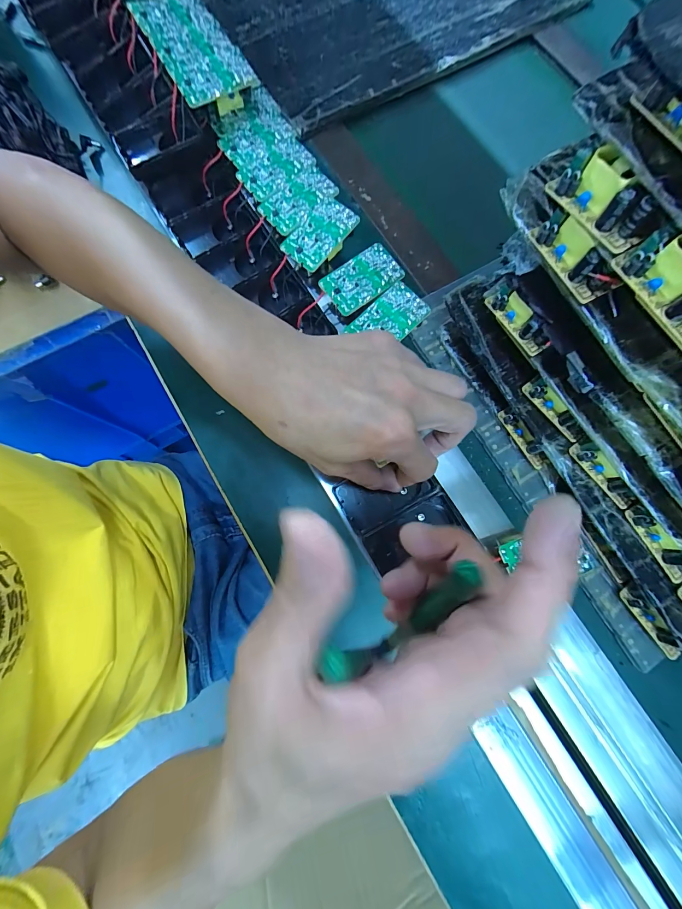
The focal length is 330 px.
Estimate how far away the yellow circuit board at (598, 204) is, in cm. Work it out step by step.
Endpoints: (577, 148), (658, 228)
Actual size ≈ 6.6 cm
Apparent size = √((658 - 577)² + (228 - 148)²) = 114 px
Depth = focal length × actual size / apparent size = 330 × 6.6 / 114 = 19.1 cm
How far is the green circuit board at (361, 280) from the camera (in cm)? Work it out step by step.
Endpoints: (331, 301), (393, 258)
Actual size ≈ 6.1 cm
Apparent size = √((393 - 331)² + (301 - 258)²) = 75 px
Depth = focal length × actual size / apparent size = 330 × 6.1 / 75 = 26.8 cm
